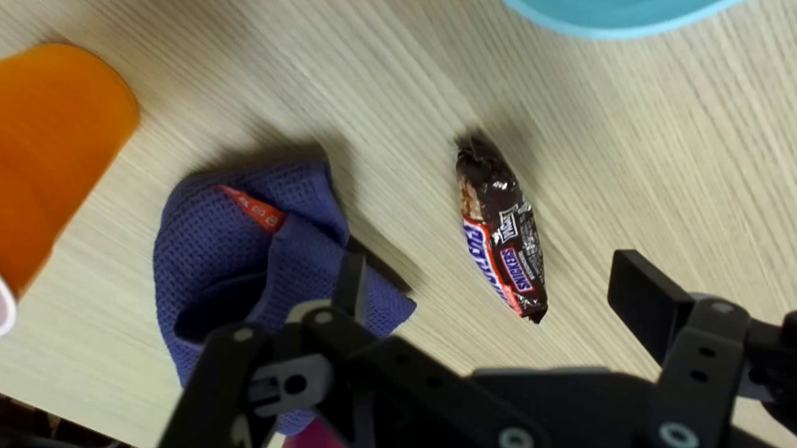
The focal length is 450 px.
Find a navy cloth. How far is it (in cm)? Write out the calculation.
Position in the image: (211, 249)
Edge pixels: (155, 291), (348, 229)
Span in the image = sqrt((348 - 155)**2 + (291 - 229)**2) = 203 px
Physical span ~ 11.6 cm
Depth = focal length * physical span / span in the image = 450 * 11.6 / 203 = 25.7 cm
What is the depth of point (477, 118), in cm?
22.7
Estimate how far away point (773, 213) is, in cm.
24.9
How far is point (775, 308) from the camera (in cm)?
30.1
